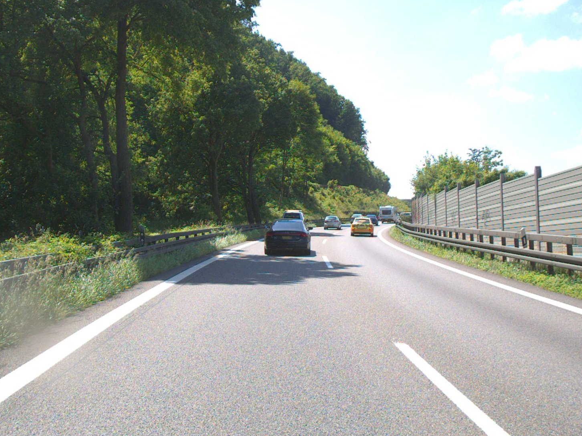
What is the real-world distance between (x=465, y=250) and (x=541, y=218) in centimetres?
480

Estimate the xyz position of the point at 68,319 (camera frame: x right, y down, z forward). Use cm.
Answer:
(-323, 140, 926)

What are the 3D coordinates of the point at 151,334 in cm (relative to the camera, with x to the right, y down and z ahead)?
(-180, 144, 827)

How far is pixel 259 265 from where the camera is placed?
20.3 metres

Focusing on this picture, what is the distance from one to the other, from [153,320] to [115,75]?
1750cm

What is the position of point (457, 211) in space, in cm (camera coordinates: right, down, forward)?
(890, -33, 3489)

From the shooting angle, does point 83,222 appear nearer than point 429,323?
No

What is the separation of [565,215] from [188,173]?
30.5 metres

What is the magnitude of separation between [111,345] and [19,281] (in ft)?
6.37

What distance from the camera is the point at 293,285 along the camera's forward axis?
14517 millimetres

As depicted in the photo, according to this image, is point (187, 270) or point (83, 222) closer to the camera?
point (187, 270)

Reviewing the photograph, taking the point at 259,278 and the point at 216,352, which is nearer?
the point at 216,352

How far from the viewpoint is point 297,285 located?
14394mm

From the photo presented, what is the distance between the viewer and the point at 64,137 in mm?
23752

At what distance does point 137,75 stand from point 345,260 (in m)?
14.0

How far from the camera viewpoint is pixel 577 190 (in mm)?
19521

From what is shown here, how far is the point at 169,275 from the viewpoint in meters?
16.4

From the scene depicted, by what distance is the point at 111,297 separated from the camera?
11.8 meters

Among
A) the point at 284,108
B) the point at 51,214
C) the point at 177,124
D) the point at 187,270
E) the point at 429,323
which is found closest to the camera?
the point at 429,323

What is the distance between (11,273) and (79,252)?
13.7 feet

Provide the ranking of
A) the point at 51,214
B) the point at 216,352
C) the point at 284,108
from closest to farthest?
1. the point at 216,352
2. the point at 51,214
3. the point at 284,108

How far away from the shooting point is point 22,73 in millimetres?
24347

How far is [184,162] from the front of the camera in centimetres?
4826
